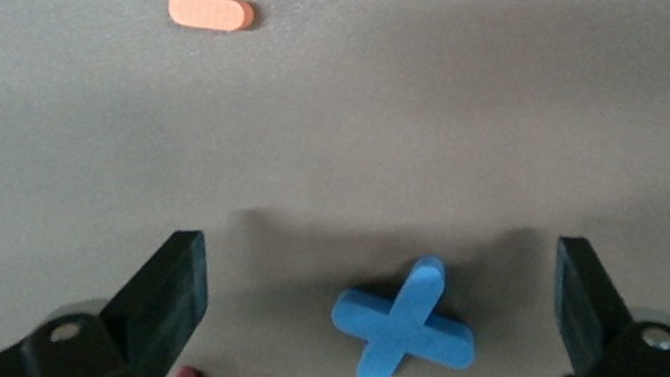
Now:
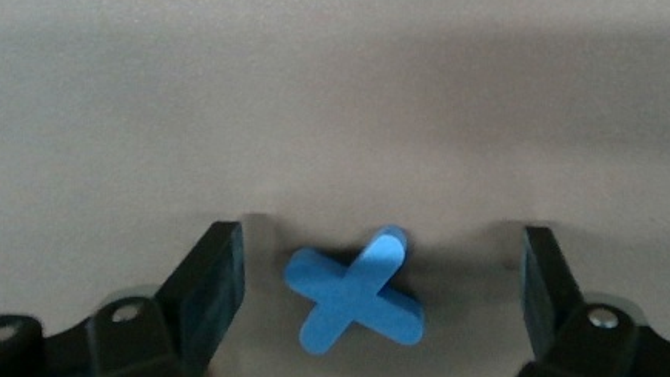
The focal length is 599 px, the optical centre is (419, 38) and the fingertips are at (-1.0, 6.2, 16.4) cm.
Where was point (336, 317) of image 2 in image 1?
[389, 352]
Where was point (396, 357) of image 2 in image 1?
out of view
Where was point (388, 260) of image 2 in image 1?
[430, 290]
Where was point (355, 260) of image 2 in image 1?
[398, 295]
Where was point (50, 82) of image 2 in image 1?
[79, 163]
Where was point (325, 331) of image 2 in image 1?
[381, 367]
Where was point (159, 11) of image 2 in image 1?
[174, 85]
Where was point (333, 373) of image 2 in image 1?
out of view
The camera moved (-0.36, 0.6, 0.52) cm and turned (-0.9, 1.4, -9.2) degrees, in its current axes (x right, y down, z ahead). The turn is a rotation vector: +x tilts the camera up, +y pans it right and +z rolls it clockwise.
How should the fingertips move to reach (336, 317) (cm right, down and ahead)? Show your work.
Match in image 1: (389, 352)
Lens distortion: small
With the camera's turn undone = (389, 352) rotated by (0.9, -1.4, 9.2) degrees = (326, 331)
Parallax in y = 331 − 317 = 14 px
Pixels from centre = 331 − 38 = 293 px
Depth = (focal length × move down − pixels from centre × move ahead) / parallax = (599 × 0.6 − 293 × 0.52) / 14 = (359.4 − 152.36) / 14 = 207.04 / 14 = 14.8 cm
Right of the camera = (x − centre x) × depth / focal length = (336 − 419) × 14.8 / 599 = -2.1 cm
Down from the camera = (y − centre y) × depth / focal length = (317 − 38) × 14.8 / 599 = 6.9 cm
From the fingertips = (right, down, depth) − fingertips = (-2.1, 6.9, 14.8) − (-1.0, 6.2, 16.4) = (-1.1, 0.7, -1.6) cm
Would the fingertips close on that exact spot? yes
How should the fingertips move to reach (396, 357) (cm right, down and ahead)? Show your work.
Match in image 1: out of view, so can't triangulate
Depth ≈ 15.9 cm
Right of the camera = (x − centre x) × depth / focal length = (396 − 419) × 15.9 / 599 = -0.6 cm
Down from the camera = (y − centre y) × depth / focal length = (357 − 38) × 15.9 / 599 = 8.5 cm
From the fingertips = (right, down, depth) − fingertips = (-0.6, 8.5, 15.9) − (-1.0, 6.2, 16.4) = (0.4, 2.3, -0.5) cm
Would the fingertips close on that exact spot? no
